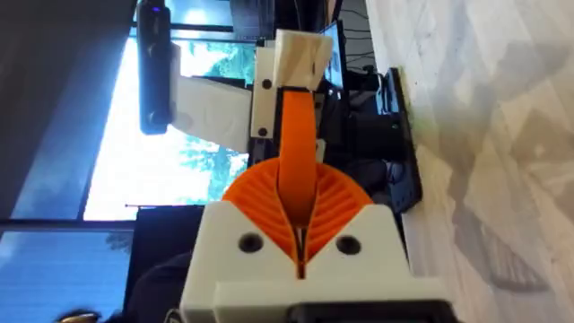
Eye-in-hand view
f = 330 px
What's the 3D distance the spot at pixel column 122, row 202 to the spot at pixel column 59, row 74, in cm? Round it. Close to 129 cm.
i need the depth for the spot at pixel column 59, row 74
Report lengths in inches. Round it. 109 in.
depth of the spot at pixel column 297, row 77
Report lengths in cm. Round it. It's roughly 25 cm from the lens.
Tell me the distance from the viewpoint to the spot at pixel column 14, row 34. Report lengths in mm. 2879 mm, roughly.
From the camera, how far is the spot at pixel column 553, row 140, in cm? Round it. Estimated at 21 cm.
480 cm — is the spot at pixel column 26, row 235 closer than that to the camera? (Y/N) Y.
